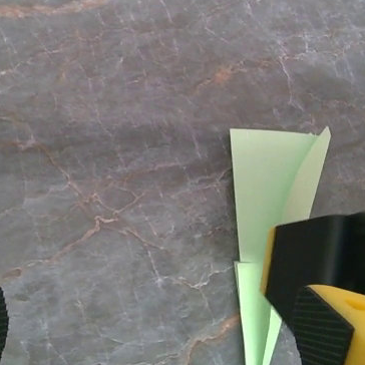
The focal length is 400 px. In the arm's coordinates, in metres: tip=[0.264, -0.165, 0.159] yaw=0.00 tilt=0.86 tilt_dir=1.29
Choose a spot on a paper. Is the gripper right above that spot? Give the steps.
Paper: pixel (271, 181)
Where the gripper would land: (74, 306)
Offset right in the picture: about 0.140 m
Offset up in the picture: about 0.086 m
Picture right, in the arm's axes = (cos(yaw), sin(yaw)) = (cos(0.00), sin(0.00)) = (1.000, 0.000)
Picture up, in the arm's axes = (-sin(yaw), cos(yaw)) = (0.000, 1.000)
Move = offset right * picture right + offset up * picture up = 0.140 * (1.000, 0.000) + 0.086 * (0.000, 1.000) = (0.140, 0.086) m
Target = tip + move = (0.264, -0.165) + (0.140, 0.086) = (0.404, -0.079) m
Distance to move = sqrt(0.140^2 + 0.086^2) = 0.164 m
Lined up (within 0.02 m)? 0.164 >= 0.02, so no
